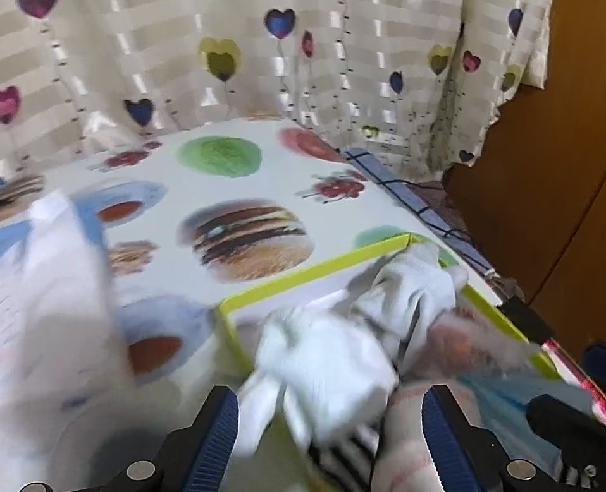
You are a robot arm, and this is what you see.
Input: From this vantage point, how far off is the white glove at (329, 363), in cm? Just the number.
Output: 13.8
Input: From this vantage point, how far off is the tall tissue pack at (38, 306), in cm? Just the number.
Output: 14.8
Input: From this vantage point, how far off is the spot at pixel (482, 62), in cm? Just the number.
Output: 70.5
Input: From this vantage point, how far off is the spot at pixel (132, 11), in cm? Just the number.
Output: 39.6
Input: From this vantage point, how far off is the spot at pixel (335, 426), in cm? Just the number.
Output: 13.8
